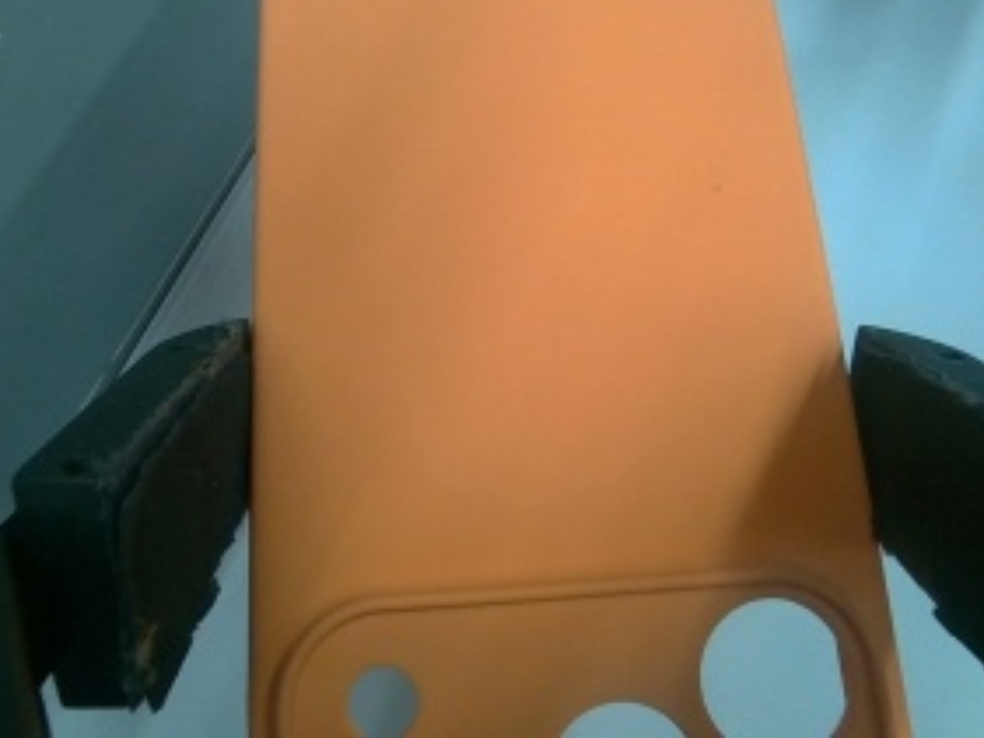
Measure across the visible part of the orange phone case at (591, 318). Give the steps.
Actual span ≈ 6.6 cm
Edges: (257, 318), (835, 318)
Apparent span = 835 − 257 = 578 px
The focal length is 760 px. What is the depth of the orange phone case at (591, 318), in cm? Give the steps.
Distance = focal length × actual span / apparent span = 760 × 6.6 / 578 = 8.7 cm
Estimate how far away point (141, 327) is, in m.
0.170
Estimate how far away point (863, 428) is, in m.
0.084
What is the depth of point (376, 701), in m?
0.149
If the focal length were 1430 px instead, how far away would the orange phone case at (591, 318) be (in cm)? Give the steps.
Distance = focal length × actual span / apparent span = 1430 × 6.6 / 578 = 16.3 cm
